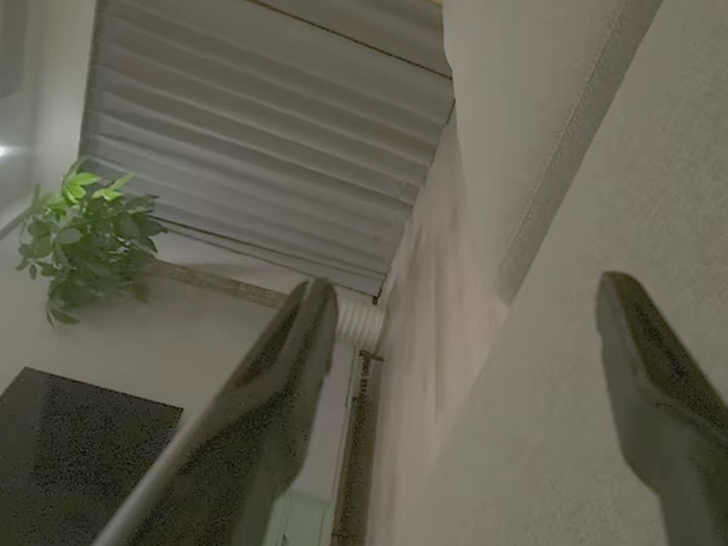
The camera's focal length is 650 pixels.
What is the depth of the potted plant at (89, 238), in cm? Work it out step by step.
Actual size ≈ 78.7 cm
Edges: (71, 323), (103, 179)
Size in pixels = sqrt((103 - 71)^2 + (323 - 179)^2) = 148 px
Distance = focal length * actual size / size in pixels = 650 * 78.7 / 148 = 345.6 cm
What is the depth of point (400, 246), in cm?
419.1
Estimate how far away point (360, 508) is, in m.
2.788
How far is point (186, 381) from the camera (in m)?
3.297
